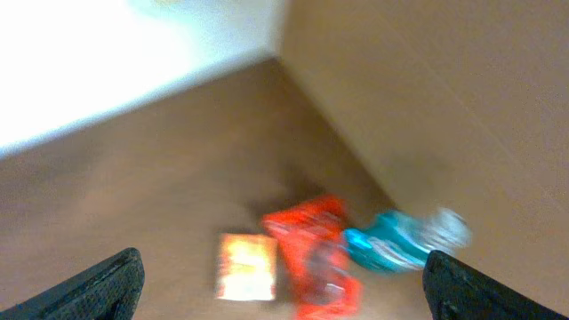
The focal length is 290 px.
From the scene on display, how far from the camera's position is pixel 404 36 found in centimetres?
32.4

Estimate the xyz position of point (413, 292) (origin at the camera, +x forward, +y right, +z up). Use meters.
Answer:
(0.398, 0.183, -0.185)

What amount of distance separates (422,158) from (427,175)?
0.081 feet

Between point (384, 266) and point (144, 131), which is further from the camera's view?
point (144, 131)

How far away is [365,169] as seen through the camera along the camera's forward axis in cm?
46.7

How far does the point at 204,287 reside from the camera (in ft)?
1.132

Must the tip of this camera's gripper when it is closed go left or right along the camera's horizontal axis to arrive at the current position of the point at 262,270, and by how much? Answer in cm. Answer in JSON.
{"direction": "left", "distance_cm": 2.4}

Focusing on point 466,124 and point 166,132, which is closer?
point 466,124

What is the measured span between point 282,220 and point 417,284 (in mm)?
212

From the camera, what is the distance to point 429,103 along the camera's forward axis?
1.100ft

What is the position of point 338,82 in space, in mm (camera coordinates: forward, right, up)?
(439, 85, 117)

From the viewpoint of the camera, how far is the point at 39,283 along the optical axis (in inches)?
12.26

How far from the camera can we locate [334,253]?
1.287 ft

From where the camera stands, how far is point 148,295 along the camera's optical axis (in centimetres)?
32.8

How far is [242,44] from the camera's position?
1.713 ft

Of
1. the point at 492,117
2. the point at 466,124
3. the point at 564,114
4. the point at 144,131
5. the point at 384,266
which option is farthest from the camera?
the point at 144,131

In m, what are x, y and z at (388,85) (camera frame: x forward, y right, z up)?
(0.370, 0.138, 0.095)

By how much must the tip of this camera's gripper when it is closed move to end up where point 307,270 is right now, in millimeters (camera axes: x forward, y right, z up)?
(274, 32, -108)

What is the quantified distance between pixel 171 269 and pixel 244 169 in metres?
0.161

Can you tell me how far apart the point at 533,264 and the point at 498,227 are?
4.9cm

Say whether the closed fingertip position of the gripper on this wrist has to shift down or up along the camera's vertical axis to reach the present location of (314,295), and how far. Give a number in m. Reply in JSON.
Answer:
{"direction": "down", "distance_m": 0.134}

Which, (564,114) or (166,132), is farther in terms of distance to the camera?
(166,132)

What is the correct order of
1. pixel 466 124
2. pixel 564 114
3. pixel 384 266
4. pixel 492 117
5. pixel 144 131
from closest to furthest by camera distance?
pixel 564 114 → pixel 492 117 → pixel 466 124 → pixel 384 266 → pixel 144 131

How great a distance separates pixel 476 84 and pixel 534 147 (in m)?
0.078

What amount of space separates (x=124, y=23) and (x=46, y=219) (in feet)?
0.841

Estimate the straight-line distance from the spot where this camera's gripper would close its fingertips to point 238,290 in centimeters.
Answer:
27.2

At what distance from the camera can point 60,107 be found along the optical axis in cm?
39.6
